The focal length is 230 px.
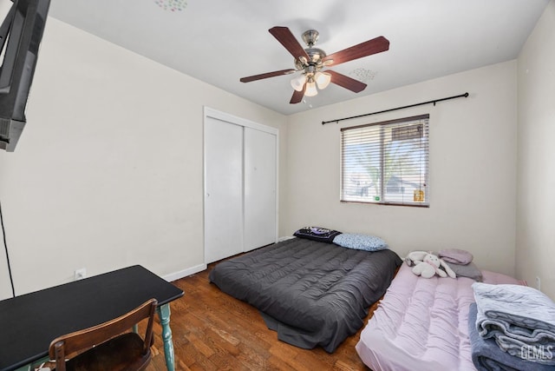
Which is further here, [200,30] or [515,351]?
[200,30]

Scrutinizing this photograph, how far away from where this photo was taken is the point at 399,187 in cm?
319

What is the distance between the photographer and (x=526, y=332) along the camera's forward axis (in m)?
1.14

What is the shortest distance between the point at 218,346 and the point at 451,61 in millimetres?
3497

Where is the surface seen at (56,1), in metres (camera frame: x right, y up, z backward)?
(-1.65, 1.37, -1.72)

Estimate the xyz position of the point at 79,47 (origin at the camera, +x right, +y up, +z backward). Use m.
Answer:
(-1.75, 1.22, -2.03)

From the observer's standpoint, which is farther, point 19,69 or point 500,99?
point 500,99

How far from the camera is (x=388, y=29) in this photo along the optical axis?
1966mm

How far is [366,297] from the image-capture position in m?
2.06

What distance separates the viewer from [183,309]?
210cm

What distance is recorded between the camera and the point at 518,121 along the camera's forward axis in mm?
2428

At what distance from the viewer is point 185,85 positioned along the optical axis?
282 centimetres

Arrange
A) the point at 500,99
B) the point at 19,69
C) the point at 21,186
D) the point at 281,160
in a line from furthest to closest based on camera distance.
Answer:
1. the point at 281,160
2. the point at 500,99
3. the point at 21,186
4. the point at 19,69

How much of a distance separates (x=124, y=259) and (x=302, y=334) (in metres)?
1.87

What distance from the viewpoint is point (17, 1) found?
875 mm

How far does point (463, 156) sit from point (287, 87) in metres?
2.35

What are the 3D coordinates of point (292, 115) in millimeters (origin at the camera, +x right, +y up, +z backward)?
(288, 1331, -4359)

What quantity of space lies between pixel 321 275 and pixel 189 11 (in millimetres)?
2546

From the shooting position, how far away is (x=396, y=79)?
114 inches

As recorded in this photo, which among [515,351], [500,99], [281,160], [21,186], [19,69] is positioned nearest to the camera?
[19,69]

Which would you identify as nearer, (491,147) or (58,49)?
(58,49)

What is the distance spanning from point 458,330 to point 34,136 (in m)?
3.37

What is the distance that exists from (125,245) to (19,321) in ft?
4.80
